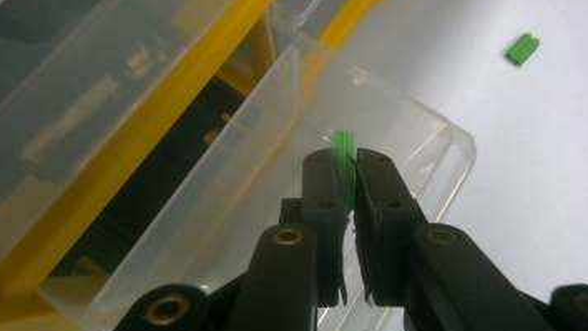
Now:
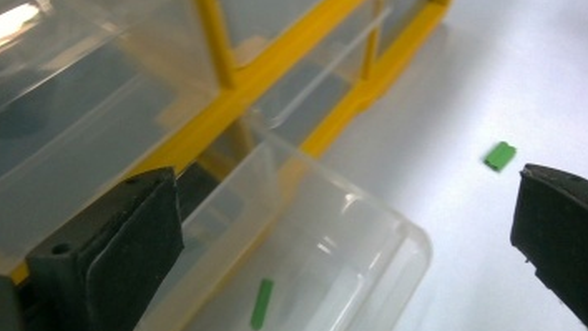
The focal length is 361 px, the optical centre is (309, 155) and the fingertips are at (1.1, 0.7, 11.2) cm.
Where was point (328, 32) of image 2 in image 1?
out of view
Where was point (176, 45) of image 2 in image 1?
out of view
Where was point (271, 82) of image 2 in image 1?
out of view
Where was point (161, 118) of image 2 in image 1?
[181, 17]
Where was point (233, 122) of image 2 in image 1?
[257, 21]
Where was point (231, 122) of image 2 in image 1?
[256, 21]
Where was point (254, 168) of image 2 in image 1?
[282, 74]
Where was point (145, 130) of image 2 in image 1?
[167, 34]
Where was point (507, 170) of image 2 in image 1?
[527, 65]
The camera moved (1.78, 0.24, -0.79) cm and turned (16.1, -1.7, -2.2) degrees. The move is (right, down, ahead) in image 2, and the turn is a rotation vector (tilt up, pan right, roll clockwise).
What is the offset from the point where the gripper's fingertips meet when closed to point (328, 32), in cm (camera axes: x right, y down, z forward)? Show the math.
Match in image 1: out of view, so can't triangulate
Estimated depth ≈ 17.7 cm
Right of the camera = (x - centre x) * depth / focal length = (328 - 309) * 17.7 / 361 = 0.9 cm
Down from the camera = (y - centre y) * depth / focal length = (32 - 155) * 17.7 / 361 = -6.0 cm
Offset = (right, down, depth) - fingertips = (0.9, -6.0, 17.7) - (1.1, 0.7, 11.2) = (-0.2, -6.7, 6.5) cm
Between the fingers? no
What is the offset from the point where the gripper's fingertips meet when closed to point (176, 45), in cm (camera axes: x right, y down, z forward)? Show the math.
Match in image 1: out of view, so can't triangulate
Estimated depth ≈ 11.8 cm
Right of the camera = (x - centre x) * depth / focal length = (176 - 309) * 11.8 / 361 = -4.3 cm
Down from the camera = (y - centre y) * depth / focal length = (45 - 155) * 11.8 / 361 = -3.6 cm
Offset = (right, down, depth) - fingertips = (-4.3, -3.6, 11.8) - (1.1, 0.7, 11.2) = (-5.4, -4.3, 0.6) cm
Between the fingers? no
